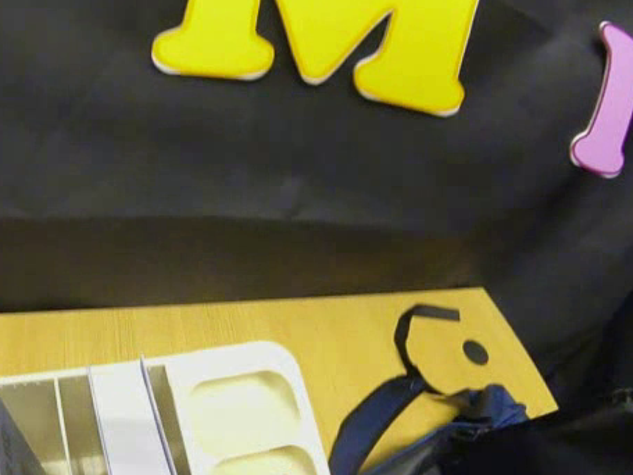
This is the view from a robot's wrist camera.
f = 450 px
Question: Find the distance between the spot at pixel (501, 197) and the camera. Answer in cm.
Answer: The camera is 60.0 centimeters from the spot at pixel (501, 197).

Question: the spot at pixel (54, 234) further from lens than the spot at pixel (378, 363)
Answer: No.

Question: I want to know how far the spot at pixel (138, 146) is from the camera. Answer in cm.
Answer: Somewhere near 35.9 centimeters.

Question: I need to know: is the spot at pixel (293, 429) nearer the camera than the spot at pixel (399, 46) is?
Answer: Yes.

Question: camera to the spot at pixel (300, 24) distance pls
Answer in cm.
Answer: Looks like 33.8 centimeters.

